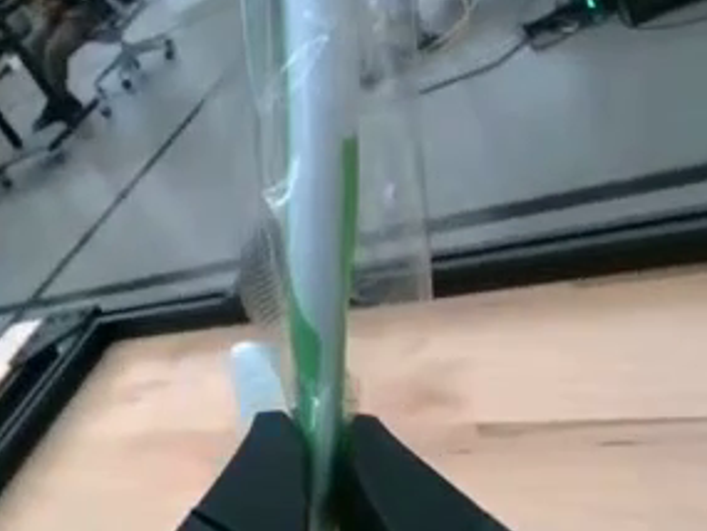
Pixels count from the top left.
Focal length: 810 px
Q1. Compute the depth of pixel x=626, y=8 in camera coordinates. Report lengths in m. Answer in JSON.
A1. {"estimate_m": 2.780}

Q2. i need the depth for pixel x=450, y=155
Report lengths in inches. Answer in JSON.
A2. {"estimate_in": 104.0}

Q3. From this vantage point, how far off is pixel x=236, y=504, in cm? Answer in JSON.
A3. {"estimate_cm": 7.6}

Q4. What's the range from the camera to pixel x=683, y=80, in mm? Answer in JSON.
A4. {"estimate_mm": 2364}

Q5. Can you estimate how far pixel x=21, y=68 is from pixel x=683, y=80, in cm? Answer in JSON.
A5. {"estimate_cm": 395.4}

